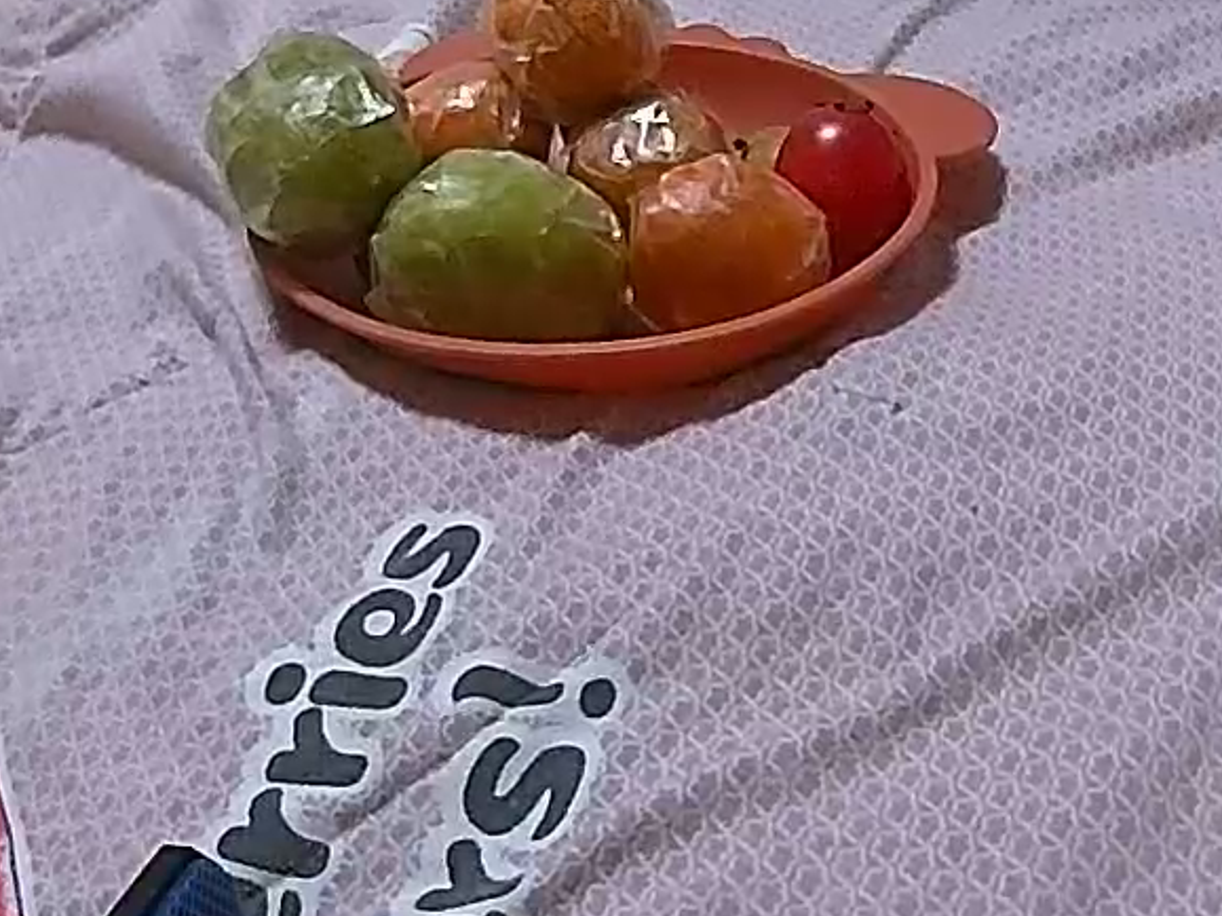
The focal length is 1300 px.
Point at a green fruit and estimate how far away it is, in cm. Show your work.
Pixel: (486, 247)
Opposite edges: (374, 240), (623, 251)
Span in the image = sqrt((623 - 374)^2 + (251 - 240)^2) = 249 px
True span: about 4.8 cm
Depth = focal length * true span / span in the image = 1300 * 4.8 / 249 = 25.1 cm
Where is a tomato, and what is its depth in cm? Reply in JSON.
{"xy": [838, 163], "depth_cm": 25.9}
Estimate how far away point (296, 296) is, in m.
0.249
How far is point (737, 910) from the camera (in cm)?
16.3
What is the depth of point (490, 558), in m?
0.213
